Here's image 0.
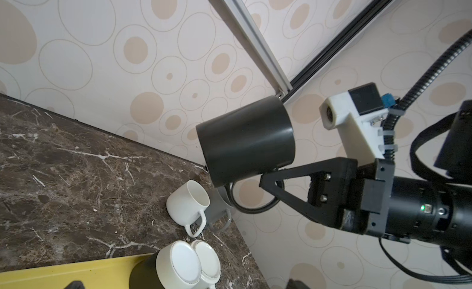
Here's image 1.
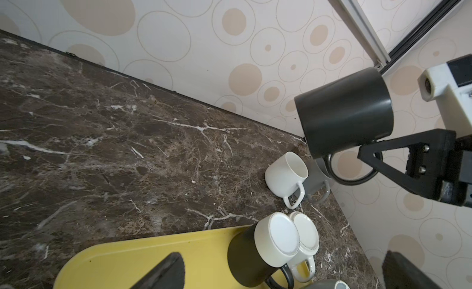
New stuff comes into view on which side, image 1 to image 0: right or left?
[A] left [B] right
[B]

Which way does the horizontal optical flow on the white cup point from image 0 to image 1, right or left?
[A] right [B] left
[A]

